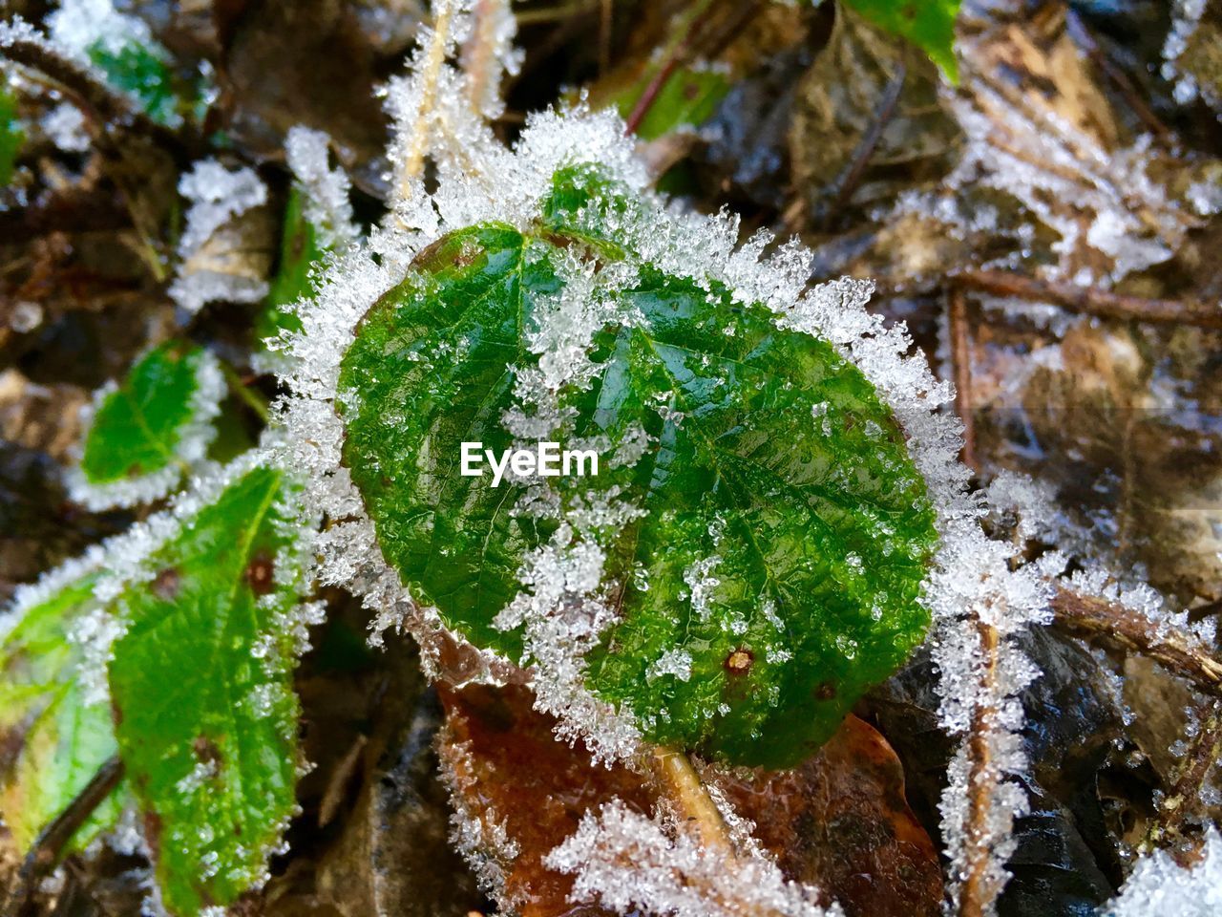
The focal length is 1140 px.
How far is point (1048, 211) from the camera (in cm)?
10.3
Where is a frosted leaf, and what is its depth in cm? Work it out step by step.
Position in the image: (165, 437)
Opposite edges: (79, 502), (217, 358)
Span in pixels = √((217 − 79)² + (502 − 358)²) = 199 px
Physical span ≈ 1.9 cm
Depth = focal length × physical span / span in pixels = 1140 × 1.9 / 199 = 10.9 cm
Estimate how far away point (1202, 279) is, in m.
0.099
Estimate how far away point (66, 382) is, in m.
0.118
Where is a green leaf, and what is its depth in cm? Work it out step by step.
Position in the image: (699, 461)
Opposite edges: (387, 295), (904, 657)
Span in pixels = √((904 − 387)² + (657 − 295)²) = 631 px
Physical span ≈ 4.0 cm
Depth = focal length × physical span / span in pixels = 1140 × 4.0 / 631 = 7.2 cm
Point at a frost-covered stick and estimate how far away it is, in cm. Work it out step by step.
Position in the image: (962, 372)
Opposite edges: (955, 288), (973, 470)
Span in pixels = √((973 − 955)² + (470 − 288)²) = 183 px
Physical span ≈ 1.6 cm
Depth = focal length × physical span / span in pixels = 1140 × 1.6 / 183 = 10.0 cm
